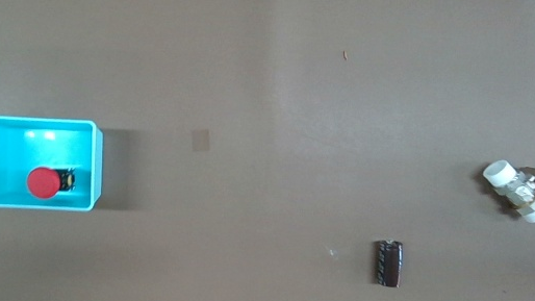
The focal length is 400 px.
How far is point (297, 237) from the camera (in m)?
0.575
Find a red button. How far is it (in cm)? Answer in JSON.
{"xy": [44, 182], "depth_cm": 47.2}
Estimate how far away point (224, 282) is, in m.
0.576
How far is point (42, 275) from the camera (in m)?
0.564
